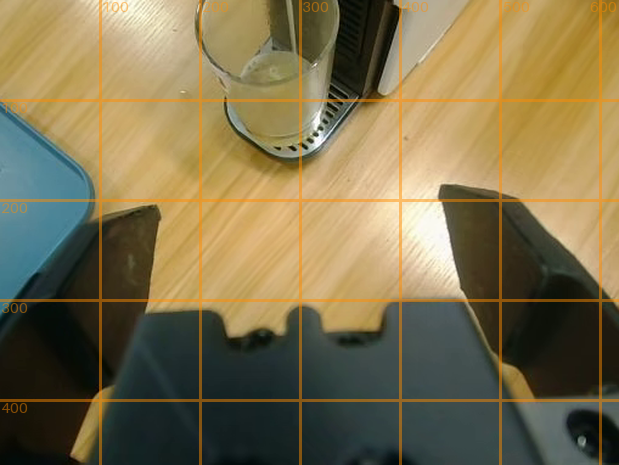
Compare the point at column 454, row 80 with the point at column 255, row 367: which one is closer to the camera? the point at column 255, row 367
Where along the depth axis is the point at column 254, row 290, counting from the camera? 0.263 m
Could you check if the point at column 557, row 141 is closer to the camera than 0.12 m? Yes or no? no
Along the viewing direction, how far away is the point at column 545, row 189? 0.276 m
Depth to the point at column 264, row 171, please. 0.279 m
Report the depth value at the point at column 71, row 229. 0.263 m
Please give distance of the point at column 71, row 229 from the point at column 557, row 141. 0.375 m
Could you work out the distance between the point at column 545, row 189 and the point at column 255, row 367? 0.296 m
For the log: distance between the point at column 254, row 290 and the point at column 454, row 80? 0.227 m
